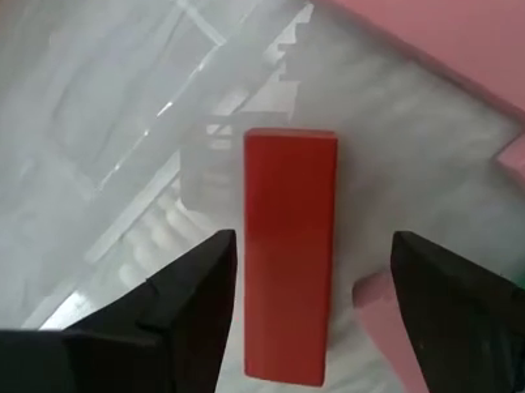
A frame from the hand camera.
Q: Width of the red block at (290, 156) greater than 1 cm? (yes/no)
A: Yes
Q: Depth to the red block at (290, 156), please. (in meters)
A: It's 0.111 m away.
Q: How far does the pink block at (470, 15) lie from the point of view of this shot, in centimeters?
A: Close to 9.6 cm.
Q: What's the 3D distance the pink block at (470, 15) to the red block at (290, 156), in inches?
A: ~2.1 in
